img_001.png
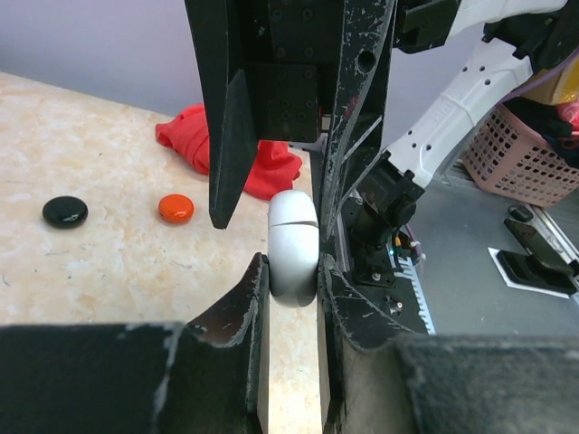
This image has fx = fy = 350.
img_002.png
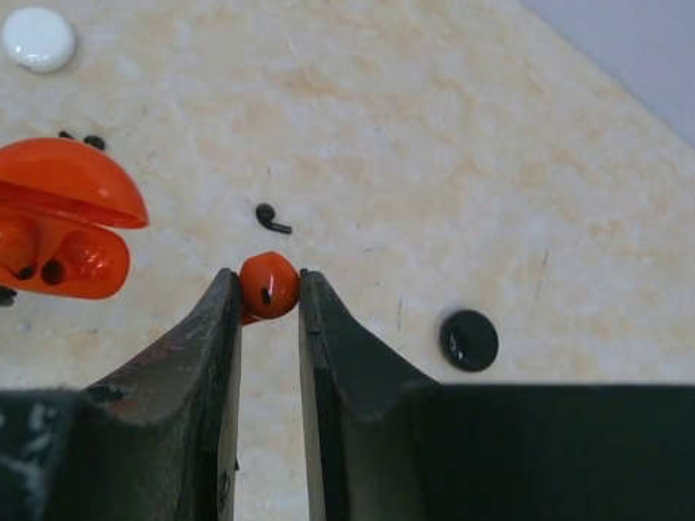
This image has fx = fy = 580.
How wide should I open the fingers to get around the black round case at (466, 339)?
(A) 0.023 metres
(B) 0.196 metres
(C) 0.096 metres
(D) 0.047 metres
(D) 0.047 metres
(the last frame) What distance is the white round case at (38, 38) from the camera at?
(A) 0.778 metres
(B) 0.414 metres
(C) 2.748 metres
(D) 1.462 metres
(B) 0.414 metres
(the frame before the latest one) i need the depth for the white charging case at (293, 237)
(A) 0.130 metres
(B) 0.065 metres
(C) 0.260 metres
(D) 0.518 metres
(A) 0.130 metres
